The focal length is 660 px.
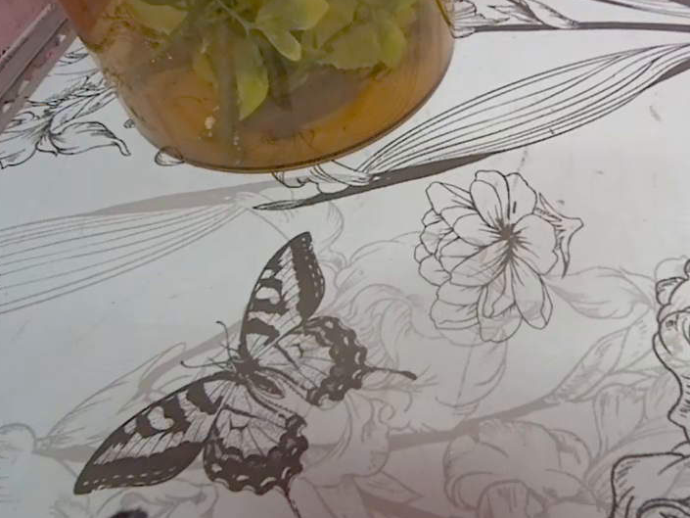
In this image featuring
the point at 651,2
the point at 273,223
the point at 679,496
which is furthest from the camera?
the point at 651,2

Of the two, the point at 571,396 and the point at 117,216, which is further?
the point at 117,216

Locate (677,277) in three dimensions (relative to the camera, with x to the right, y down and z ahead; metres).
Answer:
(0.105, 0.006, 0.194)

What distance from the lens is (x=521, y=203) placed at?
22.2 centimetres

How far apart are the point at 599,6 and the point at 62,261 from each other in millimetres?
233

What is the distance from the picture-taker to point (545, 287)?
20.3 centimetres

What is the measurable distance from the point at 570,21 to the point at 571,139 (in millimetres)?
71

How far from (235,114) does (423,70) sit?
7.0cm

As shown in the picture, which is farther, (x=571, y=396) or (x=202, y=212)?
(x=202, y=212)

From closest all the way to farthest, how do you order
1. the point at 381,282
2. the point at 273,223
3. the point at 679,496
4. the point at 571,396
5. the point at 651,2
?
the point at 679,496 → the point at 571,396 → the point at 381,282 → the point at 273,223 → the point at 651,2

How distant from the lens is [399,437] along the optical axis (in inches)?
7.40

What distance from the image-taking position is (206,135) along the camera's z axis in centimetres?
24.7

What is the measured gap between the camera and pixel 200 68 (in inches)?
8.85

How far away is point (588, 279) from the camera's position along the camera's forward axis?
20.0 centimetres

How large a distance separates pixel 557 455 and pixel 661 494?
28mm

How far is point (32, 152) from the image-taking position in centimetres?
28.3

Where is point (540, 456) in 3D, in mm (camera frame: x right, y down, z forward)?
(53, 49, 175)

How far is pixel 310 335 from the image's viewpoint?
21.2 cm

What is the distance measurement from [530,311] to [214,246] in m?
0.109

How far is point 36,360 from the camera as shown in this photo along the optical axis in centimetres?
22.8

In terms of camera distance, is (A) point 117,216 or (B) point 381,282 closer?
(B) point 381,282

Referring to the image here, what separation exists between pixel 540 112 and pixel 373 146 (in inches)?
2.60

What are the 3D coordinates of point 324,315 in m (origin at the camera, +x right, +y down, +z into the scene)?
(-0.005, 0.016, 0.214)
